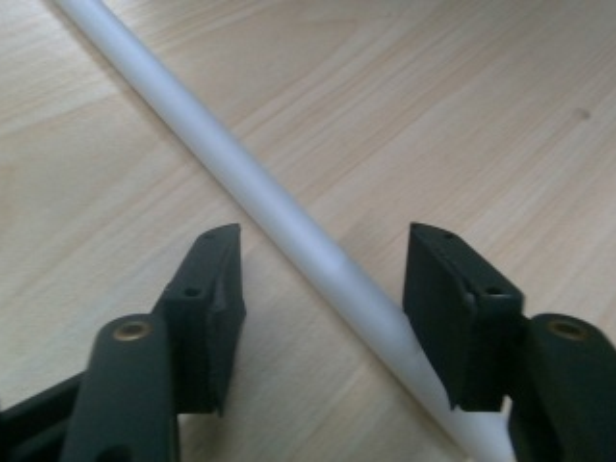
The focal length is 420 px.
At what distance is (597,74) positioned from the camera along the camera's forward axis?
0.180m

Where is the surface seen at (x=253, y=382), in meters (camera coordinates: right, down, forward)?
(-0.014, 0.037, 0.102)

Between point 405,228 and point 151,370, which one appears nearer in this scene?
point 151,370

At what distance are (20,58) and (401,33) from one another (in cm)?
14.0

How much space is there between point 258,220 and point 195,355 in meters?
0.057

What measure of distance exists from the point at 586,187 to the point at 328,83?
9.7 cm

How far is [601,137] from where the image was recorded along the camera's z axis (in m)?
0.163

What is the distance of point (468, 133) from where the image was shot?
0.152 m

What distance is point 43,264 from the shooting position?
4.15 inches

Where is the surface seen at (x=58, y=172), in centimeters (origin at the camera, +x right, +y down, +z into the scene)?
(-7.3, -1.7, 11.7)

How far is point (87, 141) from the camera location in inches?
4.87

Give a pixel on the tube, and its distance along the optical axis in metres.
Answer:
[262, 197], 0.121 metres

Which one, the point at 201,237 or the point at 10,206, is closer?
the point at 201,237

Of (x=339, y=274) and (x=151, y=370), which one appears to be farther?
(x=339, y=274)

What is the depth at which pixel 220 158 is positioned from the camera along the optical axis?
0.125 m

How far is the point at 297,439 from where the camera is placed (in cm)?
9.9

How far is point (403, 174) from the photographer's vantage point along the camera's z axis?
13.9 centimetres

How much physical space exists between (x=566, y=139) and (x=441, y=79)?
0.051 metres
